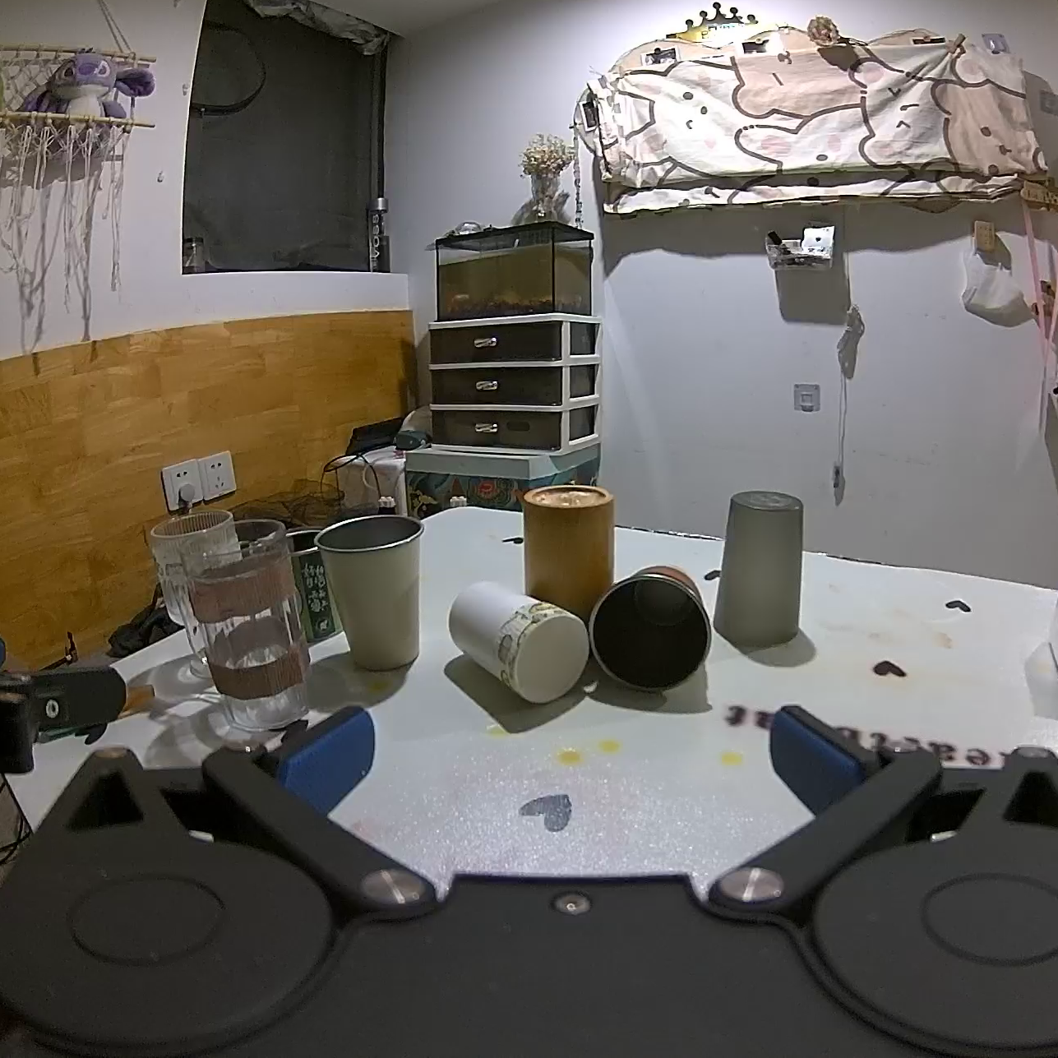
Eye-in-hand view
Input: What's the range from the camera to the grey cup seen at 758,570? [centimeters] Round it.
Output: around 47 cm
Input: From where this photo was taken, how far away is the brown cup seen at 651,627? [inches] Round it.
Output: around 16 in
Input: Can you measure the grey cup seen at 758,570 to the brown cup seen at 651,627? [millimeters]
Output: around 115 mm
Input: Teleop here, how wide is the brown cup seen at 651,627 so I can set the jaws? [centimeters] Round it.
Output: around 9 cm
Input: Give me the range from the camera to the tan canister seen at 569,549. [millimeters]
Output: around 448 mm
